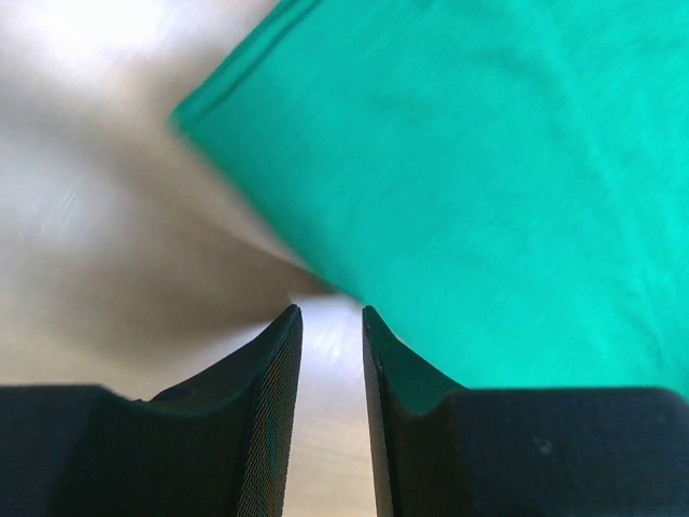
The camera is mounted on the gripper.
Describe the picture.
A robot gripper's two black fingers point towards the edge of a green cloth above a pale, blurry, light-reflecting surface.
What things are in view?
A green cloth, a pale shiny surface and two black gripper fingers are in view.
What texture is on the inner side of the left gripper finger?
It has a fine, ridged texture.
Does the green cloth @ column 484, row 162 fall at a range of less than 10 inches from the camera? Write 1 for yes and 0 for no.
1
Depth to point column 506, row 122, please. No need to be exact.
6 inches
